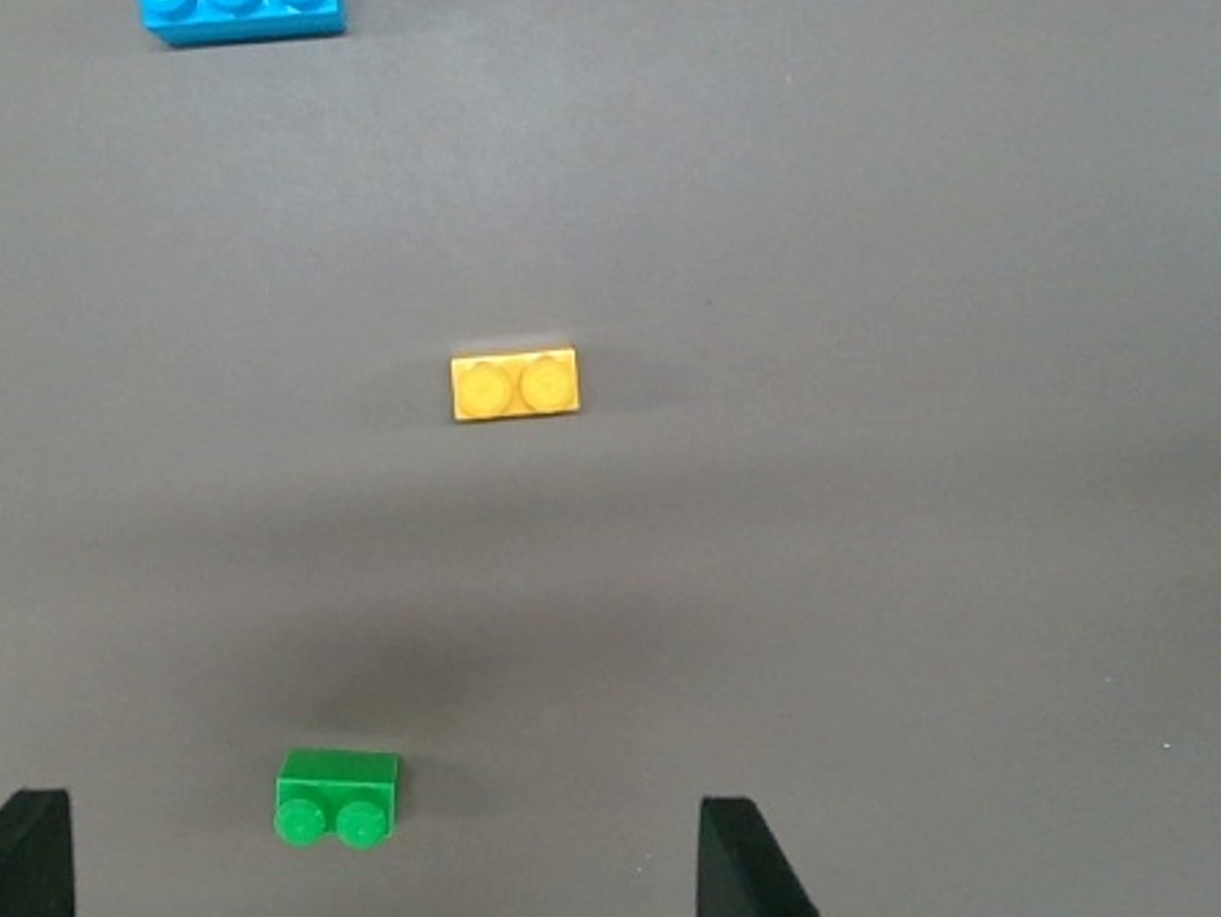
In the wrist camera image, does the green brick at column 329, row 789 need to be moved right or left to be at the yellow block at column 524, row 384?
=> Right
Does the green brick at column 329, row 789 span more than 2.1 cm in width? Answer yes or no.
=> Yes
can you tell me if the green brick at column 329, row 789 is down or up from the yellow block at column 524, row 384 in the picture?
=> Down
